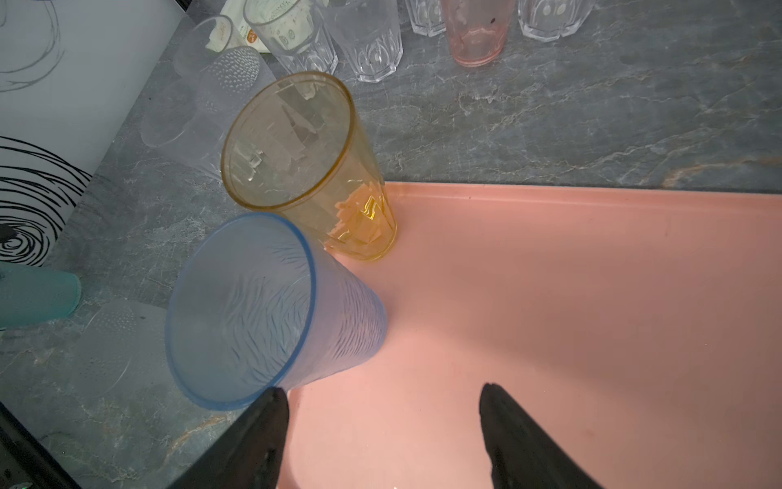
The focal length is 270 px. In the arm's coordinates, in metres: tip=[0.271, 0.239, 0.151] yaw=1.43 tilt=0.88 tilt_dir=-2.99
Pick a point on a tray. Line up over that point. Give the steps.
Tray: at (591, 296)
Going straight down, the gripper lands at: (437, 372)
Error right in the image ≈ 0.118 m
Error up in the image ≈ 0.049 m
Image right, in the arm's axes = (cos(yaw), sin(yaw)) = (cos(1.43), sin(1.43)) = (0.140, 0.990)
Image up, in the arm's axes = (-sin(yaw), cos(yaw)) = (-0.990, 0.140)
Move = error right × image right + error up × image up = 0.118 × (0.140, 0.990) + 0.049 × (-0.990, 0.140) = (-0.032, 0.124) m
New position = tip + move = (0.271, 0.239) + (-0.032, 0.124) = (0.239, 0.363) m
Distance to move = √((-0.032)² + 0.124²) = 0.128 m
Already lined up (within 0.02 m)? 0.128 ≥ 0.02, so no
